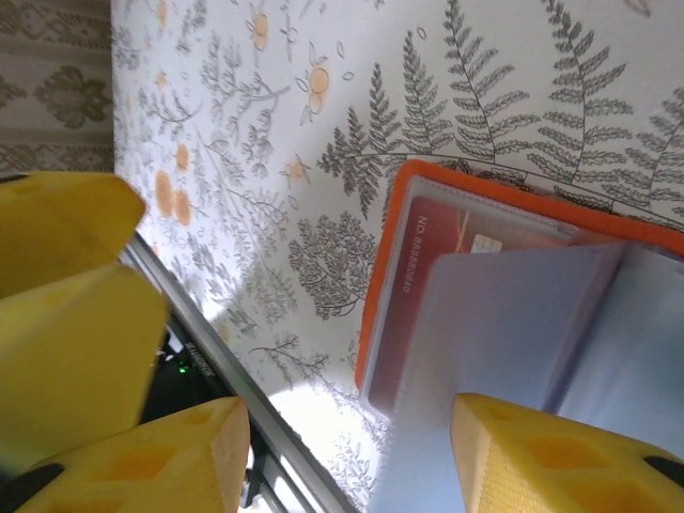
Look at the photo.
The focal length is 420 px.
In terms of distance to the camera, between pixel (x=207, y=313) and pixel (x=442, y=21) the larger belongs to pixel (x=207, y=313).
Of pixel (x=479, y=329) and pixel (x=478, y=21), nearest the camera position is pixel (x=479, y=329).
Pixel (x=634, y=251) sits 0.104 m from the camera.
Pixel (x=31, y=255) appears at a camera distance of 0.125 m.
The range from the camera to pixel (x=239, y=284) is 0.278 m.
